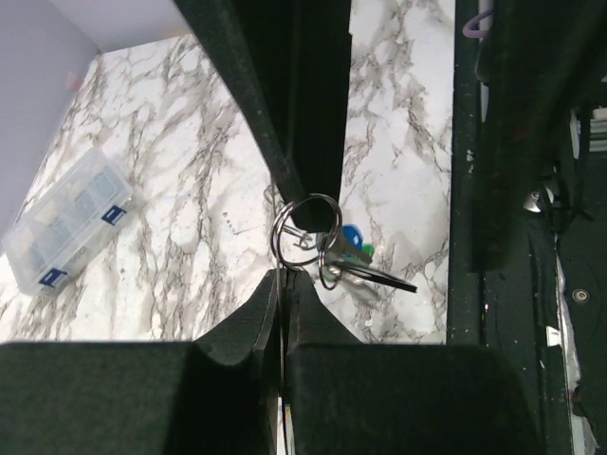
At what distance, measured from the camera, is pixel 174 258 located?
0.485 m

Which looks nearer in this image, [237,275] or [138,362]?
[138,362]

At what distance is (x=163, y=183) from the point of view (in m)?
0.548

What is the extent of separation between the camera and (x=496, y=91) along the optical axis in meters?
0.061

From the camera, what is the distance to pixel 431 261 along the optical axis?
372mm

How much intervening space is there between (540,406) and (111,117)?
2.429 feet

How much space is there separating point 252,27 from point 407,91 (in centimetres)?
43.4

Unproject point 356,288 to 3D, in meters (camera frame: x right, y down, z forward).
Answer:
(0.051, 0.059, 0.387)

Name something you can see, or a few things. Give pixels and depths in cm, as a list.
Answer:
- marble-print table (189, 191): 52.4 cm

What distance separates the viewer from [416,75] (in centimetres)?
47.0

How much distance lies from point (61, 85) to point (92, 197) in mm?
367

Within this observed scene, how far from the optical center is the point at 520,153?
0.216ft

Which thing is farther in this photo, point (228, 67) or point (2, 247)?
point (2, 247)

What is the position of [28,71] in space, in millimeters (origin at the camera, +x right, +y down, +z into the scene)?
(-506, -293, 670)

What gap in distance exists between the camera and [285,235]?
1.439 feet

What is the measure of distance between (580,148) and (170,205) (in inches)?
19.42

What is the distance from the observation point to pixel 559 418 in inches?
11.37

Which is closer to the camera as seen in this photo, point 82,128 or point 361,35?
point 361,35
